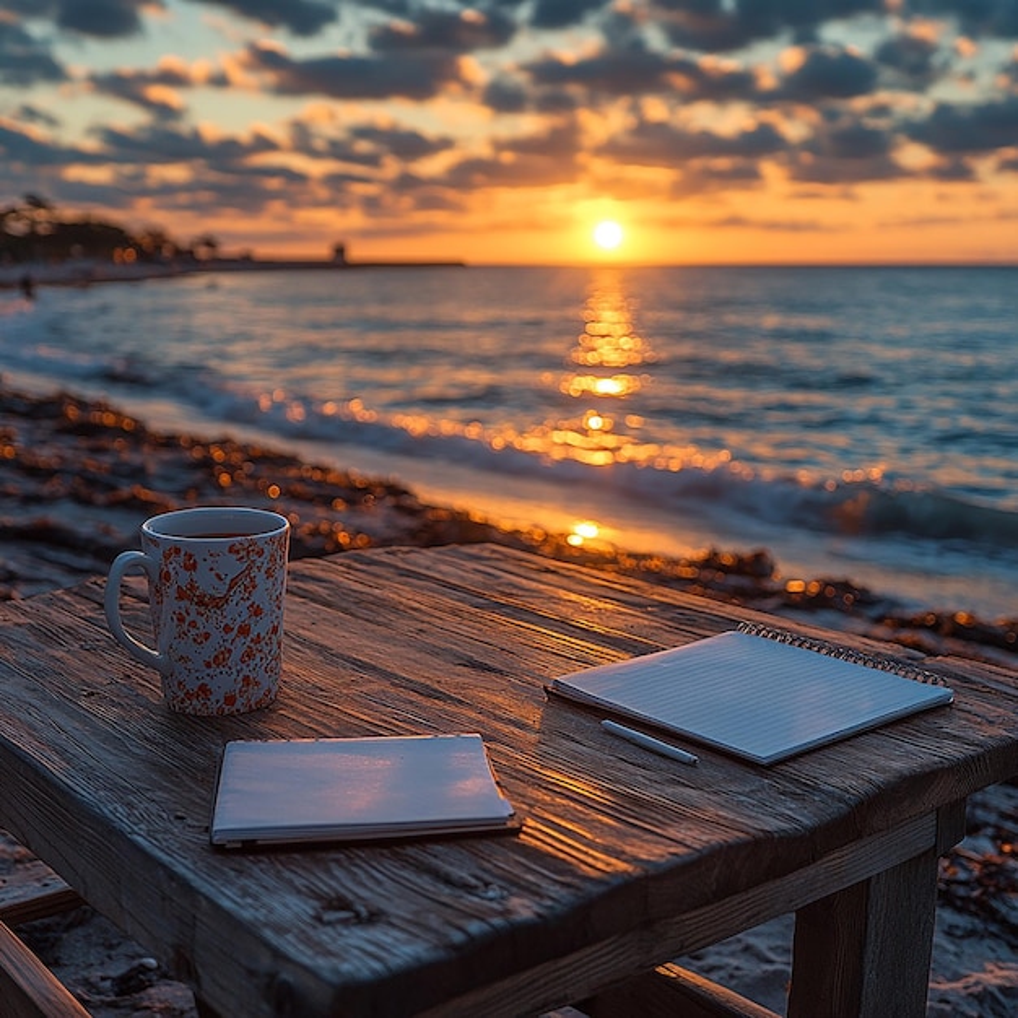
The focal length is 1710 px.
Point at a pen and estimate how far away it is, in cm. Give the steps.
Location: (649, 742)
Edge pixels: (602, 722), (698, 761)
Size in pixels = √((698 − 602)² + (761 − 722)²) = 104 px
True size ≈ 5.2 cm
Depth = focal length × true size / size in pixels = 1710 × 5.2 / 104 = 85.5 cm
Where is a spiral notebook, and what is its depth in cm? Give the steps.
Location: (756, 691)
Edge pixels: (548, 688), (952, 695)
Size in pixels = √((952 − 548)² + (695 − 688)²) = 404 px
True size ≈ 21.9 cm
Depth = focal length × true size / size in pixels = 1710 × 21.9 / 404 = 92.7 cm
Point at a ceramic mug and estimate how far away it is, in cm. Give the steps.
Location: (210, 605)
Edge pixels: (204, 508), (217, 713)
Size in pixels = √((217 − 204)² + (713 − 508)²) = 205 px
True size ≈ 10.7 cm
Depth = focal length × true size / size in pixels = 1710 × 10.7 / 205 = 89.3 cm
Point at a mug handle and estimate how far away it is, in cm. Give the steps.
Location: (114, 607)
Edge pixels: (121, 552), (143, 664)
Size in pixels = √((143 − 121)² + (664 − 552)²) = 114 px
True size ≈ 6.0 cm
Depth = focal length × true size / size in pixels = 1710 × 6.0 / 114 = 90.0 cm
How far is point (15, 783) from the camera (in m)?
0.86
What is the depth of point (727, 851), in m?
0.77
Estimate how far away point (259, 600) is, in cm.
90.1
